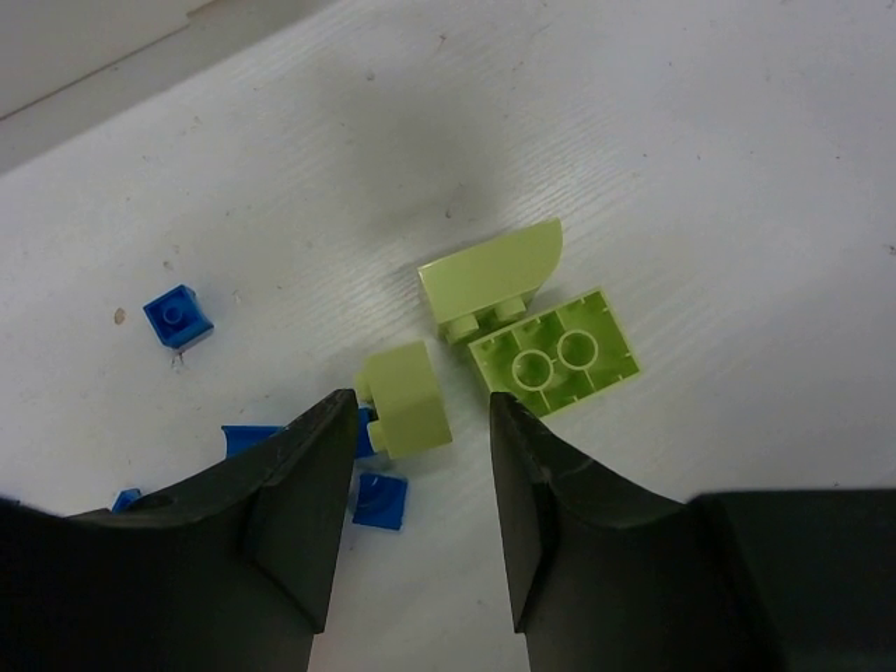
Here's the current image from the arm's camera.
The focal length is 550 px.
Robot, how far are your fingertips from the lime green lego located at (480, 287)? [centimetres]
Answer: The separation between the fingertips and the lime green lego located at (480, 287) measures 4.1 cm.
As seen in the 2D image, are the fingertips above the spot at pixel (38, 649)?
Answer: Yes.
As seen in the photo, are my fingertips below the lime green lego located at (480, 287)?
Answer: Yes.
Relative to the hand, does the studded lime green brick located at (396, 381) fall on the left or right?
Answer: The side of the gripper that the studded lime green brick located at (396, 381) is on is the left.
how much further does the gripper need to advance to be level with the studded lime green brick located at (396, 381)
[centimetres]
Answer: Moving straight along its axis, the tool tip reaches the level of the studded lime green brick located at (396, 381) after 1.2 cm.
